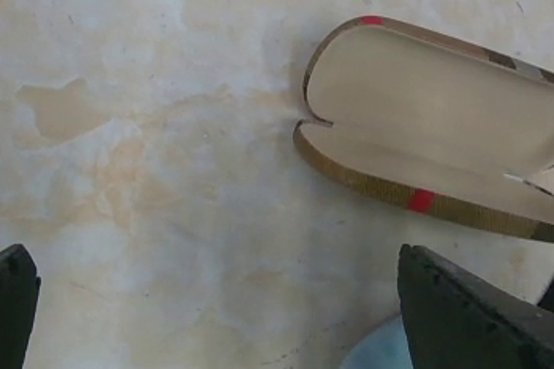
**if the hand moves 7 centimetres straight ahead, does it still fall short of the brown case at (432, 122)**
Yes

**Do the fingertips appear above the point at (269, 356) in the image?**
Yes.

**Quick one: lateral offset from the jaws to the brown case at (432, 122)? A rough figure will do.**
Roughly 5 inches right for the brown case at (432, 122).

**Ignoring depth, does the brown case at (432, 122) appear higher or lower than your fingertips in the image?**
The brown case at (432, 122) is higher in the image.

